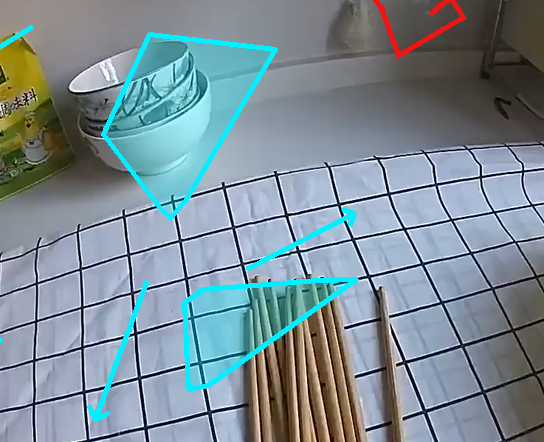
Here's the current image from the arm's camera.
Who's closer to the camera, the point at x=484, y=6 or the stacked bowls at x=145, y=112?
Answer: stacked bowls at x=145, y=112
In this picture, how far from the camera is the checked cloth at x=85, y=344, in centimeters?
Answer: 32.9
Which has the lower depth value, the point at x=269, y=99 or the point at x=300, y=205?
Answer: point at x=300, y=205
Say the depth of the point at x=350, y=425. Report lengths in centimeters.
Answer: 26.3
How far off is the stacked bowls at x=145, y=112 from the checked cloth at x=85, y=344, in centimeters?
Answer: 20.0
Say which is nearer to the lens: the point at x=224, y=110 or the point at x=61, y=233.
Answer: point at x=61, y=233
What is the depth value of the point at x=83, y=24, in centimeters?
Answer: 42.4
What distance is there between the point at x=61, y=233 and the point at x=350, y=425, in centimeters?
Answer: 30.9
